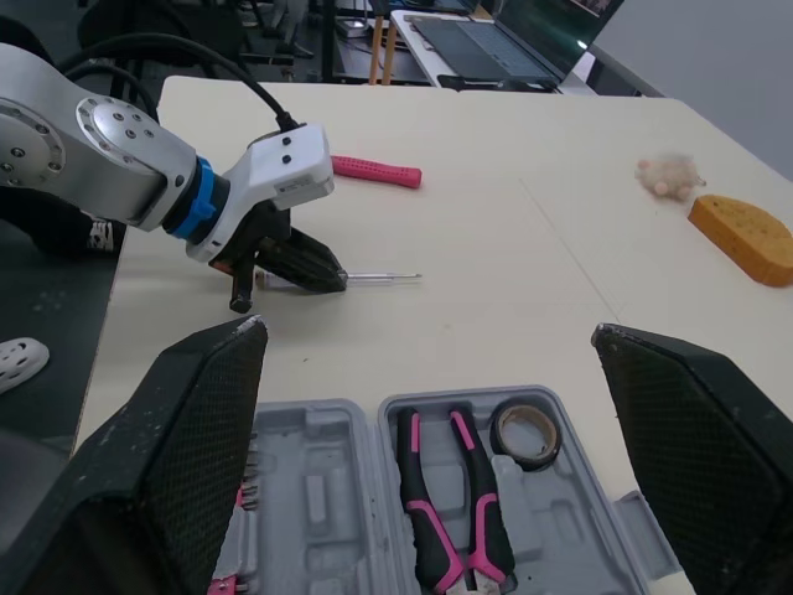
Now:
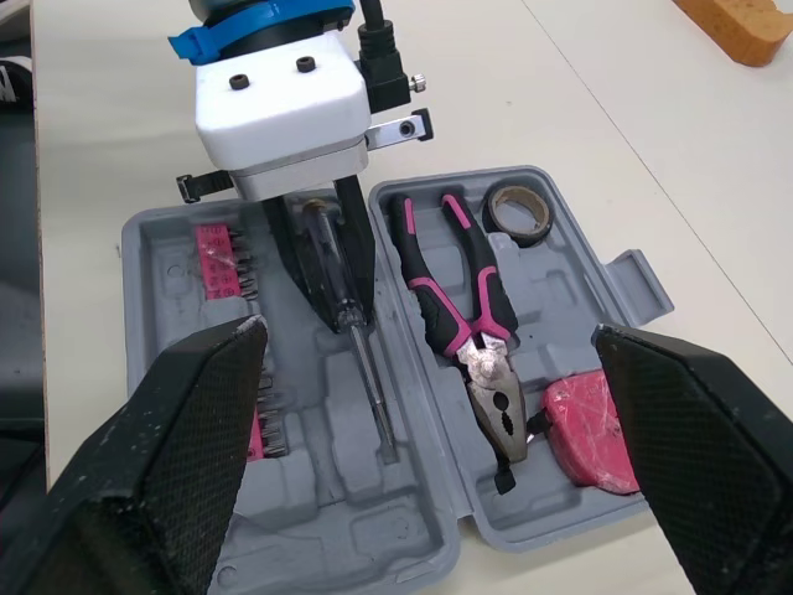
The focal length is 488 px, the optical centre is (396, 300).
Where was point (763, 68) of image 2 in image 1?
[785, 289]
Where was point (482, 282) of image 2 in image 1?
[480, 511]
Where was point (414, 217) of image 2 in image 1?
[420, 433]
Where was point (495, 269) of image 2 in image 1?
[495, 497]
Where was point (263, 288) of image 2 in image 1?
[265, 497]
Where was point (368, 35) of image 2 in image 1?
moved
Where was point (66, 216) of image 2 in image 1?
[107, 402]
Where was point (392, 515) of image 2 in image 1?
out of view
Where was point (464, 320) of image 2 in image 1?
[457, 553]
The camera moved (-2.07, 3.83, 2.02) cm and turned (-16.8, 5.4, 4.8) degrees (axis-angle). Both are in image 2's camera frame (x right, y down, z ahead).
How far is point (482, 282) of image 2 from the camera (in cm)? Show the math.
Same point in image 1: (480, 511)
Lens distortion: small
Without the rotation = (480, 511) rotated by (16.8, -5.4, -4.8) degrees = (439, 350)
Disparity in y = 350 - 282 = 68 px
Pixels from centre = 350 - 300 = 50 px
Depth = (focal length · move down - pixels from centre · move ahead) / disparity = (488 · 3.83 - 50 · 2.02) / 68 = (1869.04 - 101) / 68 = 1768.04 / 68 = 26.0 cm
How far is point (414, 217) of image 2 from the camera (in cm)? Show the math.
Same point in image 1: (420, 433)
Lens distortion: small
Without the rotation = (420, 433) rotated by (16.8, -5.4, -4.8) degrees = (378, 286)
Disparity in y = 286 - 217 = 69 px
Pixels from centre = 286 - 300 = -14 px
Depth = (focal length · move down - pixels from centre · move ahead) / disparity = (488 · 3.83 - (-14) · 2.02) / 69 = (1869.04 - (-28.28)) / 69 = 1897.32 / 69 = 27.5 cm
